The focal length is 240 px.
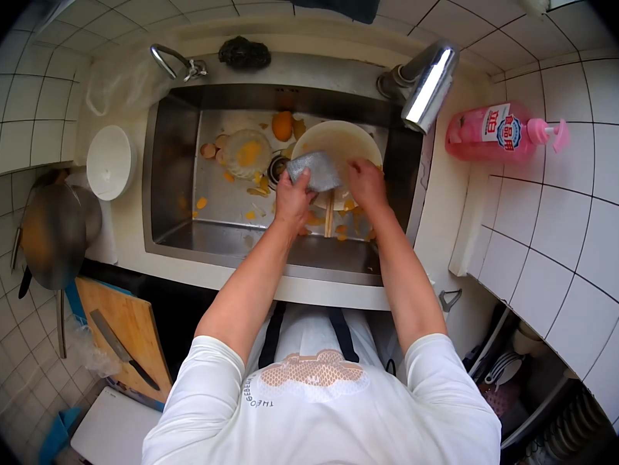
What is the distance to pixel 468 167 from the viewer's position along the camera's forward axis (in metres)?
0.39

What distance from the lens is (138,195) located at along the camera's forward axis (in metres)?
0.42

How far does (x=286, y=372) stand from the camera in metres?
0.26

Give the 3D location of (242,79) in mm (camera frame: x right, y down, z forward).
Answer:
(-125, -290, 369)

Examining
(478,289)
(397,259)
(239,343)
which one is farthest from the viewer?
(478,289)

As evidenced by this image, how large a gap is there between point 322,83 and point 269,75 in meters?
0.10

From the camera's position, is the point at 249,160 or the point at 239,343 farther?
the point at 249,160

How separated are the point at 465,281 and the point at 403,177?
296 mm

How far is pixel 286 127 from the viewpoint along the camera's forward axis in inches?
21.52

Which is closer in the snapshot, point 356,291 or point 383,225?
point 383,225

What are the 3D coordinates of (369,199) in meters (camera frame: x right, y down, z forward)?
(0.105, -0.058, 0.404)

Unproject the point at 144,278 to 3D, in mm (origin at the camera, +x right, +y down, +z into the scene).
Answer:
(-389, 106, 456)

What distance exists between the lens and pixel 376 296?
1.558 ft

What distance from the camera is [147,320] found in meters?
0.44

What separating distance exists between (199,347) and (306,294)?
26.6cm

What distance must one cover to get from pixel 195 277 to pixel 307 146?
39.6 cm

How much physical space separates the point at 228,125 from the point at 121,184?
0.32 m

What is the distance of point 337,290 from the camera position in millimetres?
477

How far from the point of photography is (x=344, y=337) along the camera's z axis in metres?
0.42

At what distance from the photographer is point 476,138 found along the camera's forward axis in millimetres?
286

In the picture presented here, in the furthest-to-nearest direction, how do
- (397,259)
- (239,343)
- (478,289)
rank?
(478,289) → (397,259) → (239,343)

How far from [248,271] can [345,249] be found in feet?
1.23
